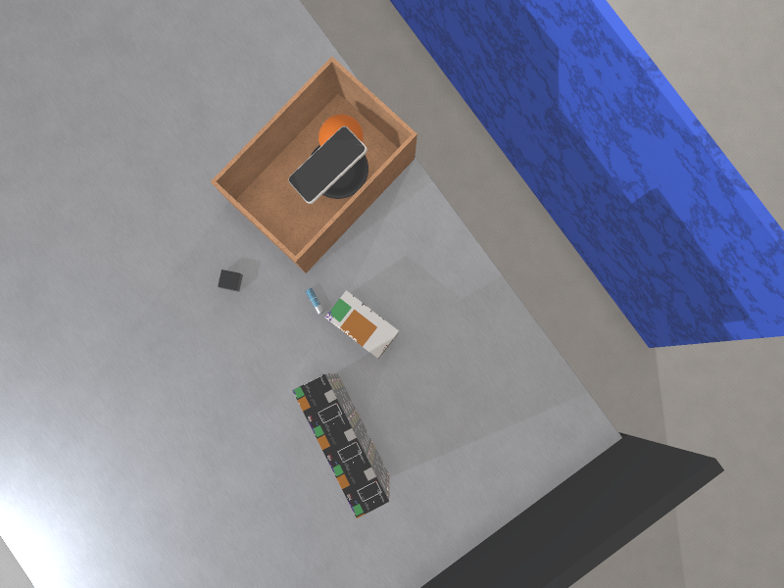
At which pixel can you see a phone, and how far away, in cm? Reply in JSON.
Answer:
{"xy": [327, 165], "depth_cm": 148.2}

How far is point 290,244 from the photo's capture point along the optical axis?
1.60 m

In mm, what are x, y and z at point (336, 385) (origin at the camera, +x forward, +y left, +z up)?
(1384, 90, -149)

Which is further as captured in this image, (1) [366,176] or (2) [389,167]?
(1) [366,176]

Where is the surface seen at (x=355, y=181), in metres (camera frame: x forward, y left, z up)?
(1.598, 0.069, 0.211)

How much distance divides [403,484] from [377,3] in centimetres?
149.7

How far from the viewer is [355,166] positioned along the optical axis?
160.3 cm

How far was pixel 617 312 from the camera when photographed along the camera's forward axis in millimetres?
2381

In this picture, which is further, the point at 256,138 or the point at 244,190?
the point at 244,190

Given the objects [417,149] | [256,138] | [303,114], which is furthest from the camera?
[417,149]

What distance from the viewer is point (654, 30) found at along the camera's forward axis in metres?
2.46

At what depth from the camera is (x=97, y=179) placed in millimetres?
1610

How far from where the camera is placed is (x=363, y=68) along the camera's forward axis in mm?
2444

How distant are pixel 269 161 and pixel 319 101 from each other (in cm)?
14.6

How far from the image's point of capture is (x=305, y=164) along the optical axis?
4.906 feet

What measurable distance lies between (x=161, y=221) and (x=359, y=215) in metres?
0.38

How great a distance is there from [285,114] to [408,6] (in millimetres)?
1021

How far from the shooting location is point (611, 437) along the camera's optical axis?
1567mm

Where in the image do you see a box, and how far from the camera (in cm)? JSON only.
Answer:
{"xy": [362, 324], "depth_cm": 150.8}
